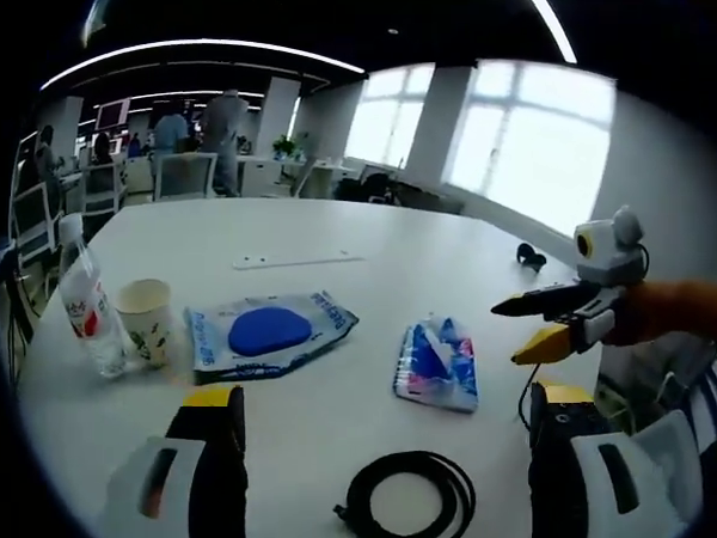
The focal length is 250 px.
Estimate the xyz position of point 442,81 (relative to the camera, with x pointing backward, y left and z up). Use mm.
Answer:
(-2529, -1035, 2485)

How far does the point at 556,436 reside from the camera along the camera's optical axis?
0.174ft

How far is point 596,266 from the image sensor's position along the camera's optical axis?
16.3cm

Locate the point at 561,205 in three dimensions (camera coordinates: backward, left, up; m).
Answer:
(-1.730, -1.842, 0.623)

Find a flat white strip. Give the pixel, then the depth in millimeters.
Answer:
(298, 260), 520 millimeters

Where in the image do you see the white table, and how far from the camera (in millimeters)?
(331, 243), 649 millimeters

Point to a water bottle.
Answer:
(90, 303)

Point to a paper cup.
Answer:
[146,321]

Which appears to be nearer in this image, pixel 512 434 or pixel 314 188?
pixel 512 434

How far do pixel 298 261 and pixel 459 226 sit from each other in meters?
1.038

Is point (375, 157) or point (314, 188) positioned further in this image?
point (375, 157)

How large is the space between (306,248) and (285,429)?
44.4cm

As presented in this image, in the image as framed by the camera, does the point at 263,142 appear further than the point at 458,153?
Yes

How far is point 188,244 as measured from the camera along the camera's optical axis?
1.582 ft

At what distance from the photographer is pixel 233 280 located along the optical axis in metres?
0.403

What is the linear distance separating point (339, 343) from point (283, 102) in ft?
19.602

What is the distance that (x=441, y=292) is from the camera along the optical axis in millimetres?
525

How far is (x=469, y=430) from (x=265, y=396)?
0.735ft

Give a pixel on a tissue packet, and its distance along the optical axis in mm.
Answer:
(436,362), 275 mm

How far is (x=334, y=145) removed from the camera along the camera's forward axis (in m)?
4.631

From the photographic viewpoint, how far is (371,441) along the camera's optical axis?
0.201m

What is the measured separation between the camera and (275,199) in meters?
0.984

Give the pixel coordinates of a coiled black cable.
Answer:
[409, 506]
